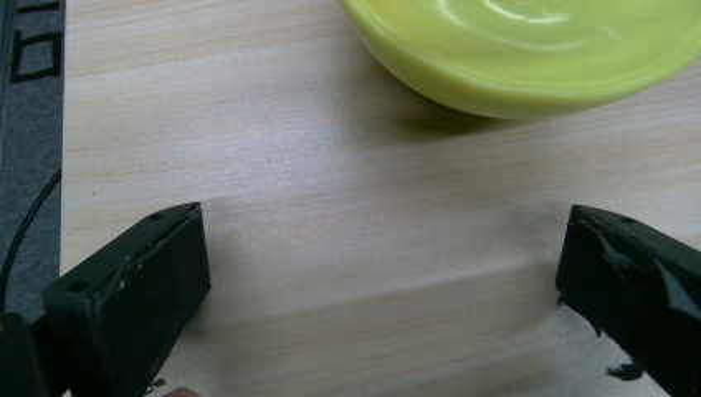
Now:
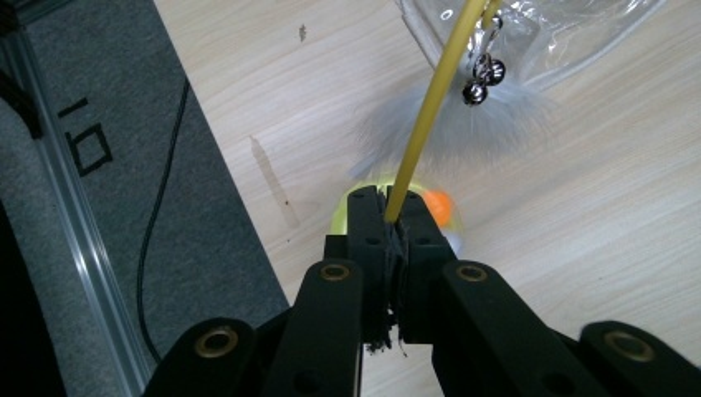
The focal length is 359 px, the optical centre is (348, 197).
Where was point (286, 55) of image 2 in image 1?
out of view
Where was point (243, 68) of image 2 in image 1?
out of view
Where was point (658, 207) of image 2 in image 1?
out of view
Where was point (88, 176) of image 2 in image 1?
[20, 84]
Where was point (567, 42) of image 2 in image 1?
out of view
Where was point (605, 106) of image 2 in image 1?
out of view
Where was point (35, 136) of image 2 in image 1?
out of view
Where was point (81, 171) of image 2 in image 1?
[15, 76]
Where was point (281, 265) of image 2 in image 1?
[85, 32]
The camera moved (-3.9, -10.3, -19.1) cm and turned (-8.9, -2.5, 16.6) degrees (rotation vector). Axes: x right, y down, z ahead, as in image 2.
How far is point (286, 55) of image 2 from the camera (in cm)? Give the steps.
In image 1: out of view, so can't triangulate
Depth ≈ 31.7 cm
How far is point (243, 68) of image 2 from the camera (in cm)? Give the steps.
In image 1: out of view, so can't triangulate
Depth ≈ 32.0 cm
